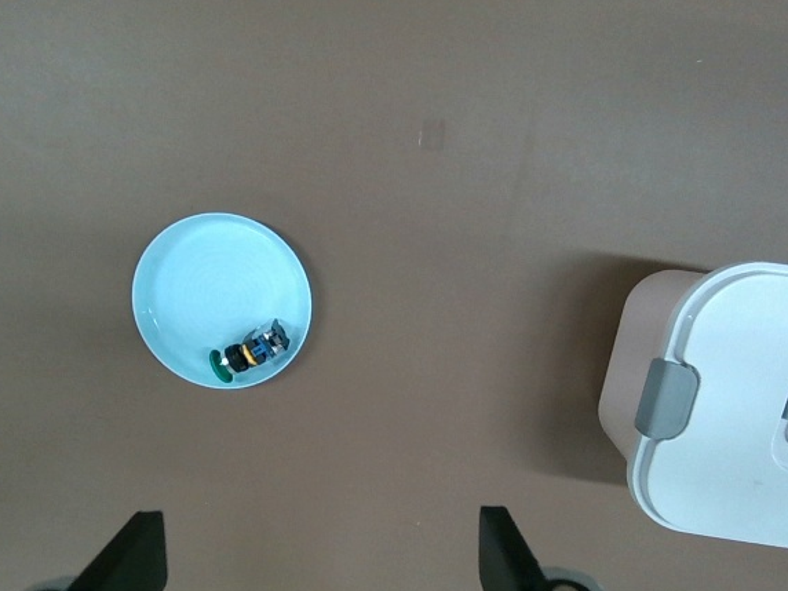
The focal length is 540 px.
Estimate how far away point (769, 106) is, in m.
0.52
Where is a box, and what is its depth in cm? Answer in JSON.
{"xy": [728, 393], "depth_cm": 41.7}
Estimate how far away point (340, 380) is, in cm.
58.4
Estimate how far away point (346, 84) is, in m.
0.51
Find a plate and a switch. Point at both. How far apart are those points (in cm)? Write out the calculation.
Plate: at (204, 277), depth ≈ 56.0 cm
Switch: at (252, 350), depth ≈ 54.8 cm
Gap across the image ≈ 9.3 cm
Depth gap = 56.0 - 54.8 = 1.2 cm
Straight-line distance = √(gap across the image² + depth gap²) = √(9.3² + 1.2²) = 9.4 cm
